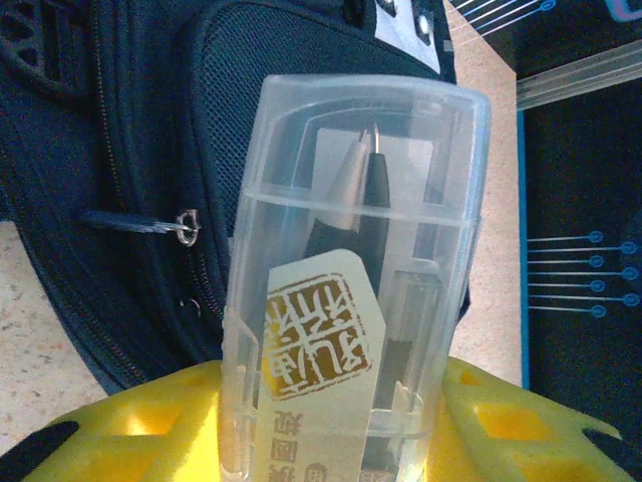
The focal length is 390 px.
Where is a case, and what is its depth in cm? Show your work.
Pixel: (351, 281)
Endpoints: (232, 266), (463, 296)
Size in the image = sqrt((463 - 232)^2 + (296 - 266)^2) = 233 px
Actual size ≈ 4.5 cm
Depth = focal length * actual size / size in the image = 390 * 4.5 / 233 = 7.5 cm
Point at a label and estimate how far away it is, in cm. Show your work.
Pixel: (321, 341)
Endpoints: (261, 362), (378, 371)
Size in the image = sqrt((378 - 261)^2 + (371 - 362)^2) = 117 px
Actual size ≈ 2.2 cm
Depth = focal length * actual size / size in the image = 390 * 2.2 / 117 = 7.3 cm
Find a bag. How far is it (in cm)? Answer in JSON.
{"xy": [130, 201], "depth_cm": 14.1}
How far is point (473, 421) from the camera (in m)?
0.06
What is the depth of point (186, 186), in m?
0.15
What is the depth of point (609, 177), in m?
0.59
